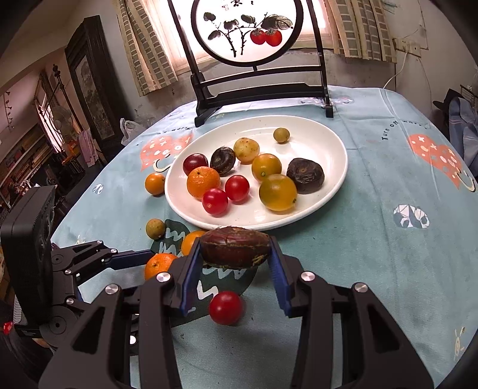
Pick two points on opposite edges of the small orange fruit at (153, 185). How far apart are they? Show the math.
Real size ≈ 4.0 cm
Edge pixels: (153, 196), (155, 171)
Size in the image = sqrt((155 - 153)^2 + (196 - 171)^2) = 25 px
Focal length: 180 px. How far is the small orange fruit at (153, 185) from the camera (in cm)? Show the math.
Distance = focal length * real size / size in the image = 180 * 4.0 / 25 = 28.8 cm
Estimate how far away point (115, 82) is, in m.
1.12
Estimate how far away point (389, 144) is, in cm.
21.6
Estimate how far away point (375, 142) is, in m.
0.23
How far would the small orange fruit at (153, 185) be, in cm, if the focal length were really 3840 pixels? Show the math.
Distance = focal length * real size / size in the image = 3840 * 4.0 / 25 = 614.4 cm
